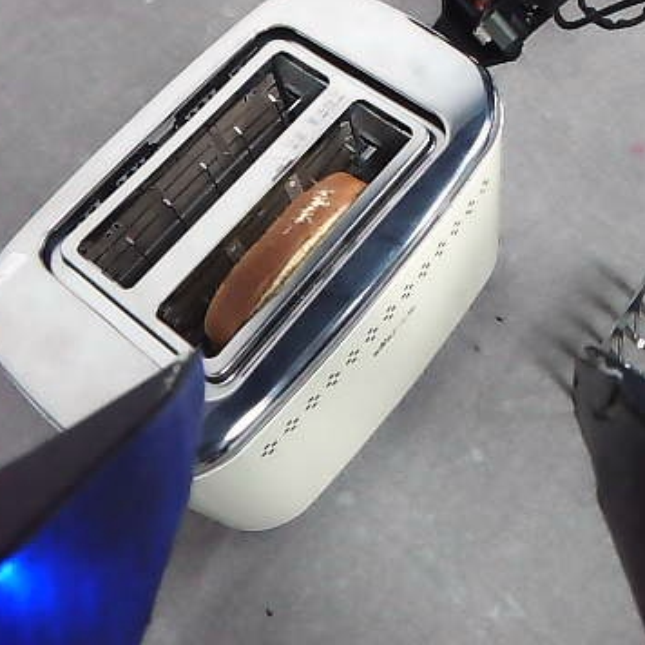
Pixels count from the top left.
How far is the toaster at 328,82 from the end of the gripper fingers, in inches? Round it.

11 inches

distance camera the bread at 308,218
Give it in inches. Round it.

14 inches

is the bread at 308,218 left of the jaws
Return a boolean.

true

